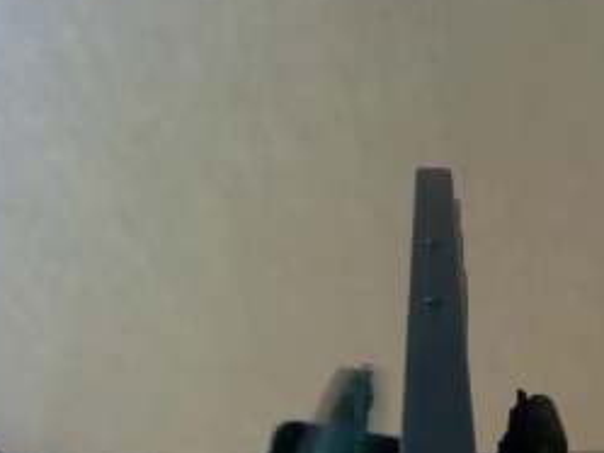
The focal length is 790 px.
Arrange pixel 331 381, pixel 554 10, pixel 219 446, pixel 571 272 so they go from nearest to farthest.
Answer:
pixel 554 10 < pixel 571 272 < pixel 331 381 < pixel 219 446

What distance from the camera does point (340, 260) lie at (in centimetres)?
61.3

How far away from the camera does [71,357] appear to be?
0.802m

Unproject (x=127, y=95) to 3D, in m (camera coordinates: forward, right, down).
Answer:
(0.507, -0.100, -0.077)

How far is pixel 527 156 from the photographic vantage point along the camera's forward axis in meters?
0.493

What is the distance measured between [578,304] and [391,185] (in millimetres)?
205

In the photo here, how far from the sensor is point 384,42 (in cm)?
43.7

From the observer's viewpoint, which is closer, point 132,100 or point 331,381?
point 132,100

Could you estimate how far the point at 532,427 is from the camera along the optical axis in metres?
0.114

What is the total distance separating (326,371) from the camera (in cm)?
76.4

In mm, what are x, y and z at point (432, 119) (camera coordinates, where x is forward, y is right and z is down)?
(479, 81, -65)

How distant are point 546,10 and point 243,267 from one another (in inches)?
12.73

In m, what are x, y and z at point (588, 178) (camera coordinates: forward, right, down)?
(0.501, 0.190, -0.033)

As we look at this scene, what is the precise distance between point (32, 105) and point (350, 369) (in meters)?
0.376

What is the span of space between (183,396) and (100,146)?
375 millimetres

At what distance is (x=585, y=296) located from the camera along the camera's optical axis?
608mm

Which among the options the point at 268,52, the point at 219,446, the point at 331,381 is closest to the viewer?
the point at 268,52

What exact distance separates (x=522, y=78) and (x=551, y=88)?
0.020 metres

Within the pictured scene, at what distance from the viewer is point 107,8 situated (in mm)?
458

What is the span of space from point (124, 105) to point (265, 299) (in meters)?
0.223

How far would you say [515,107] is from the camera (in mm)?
463

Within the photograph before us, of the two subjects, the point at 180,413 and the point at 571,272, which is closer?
the point at 571,272
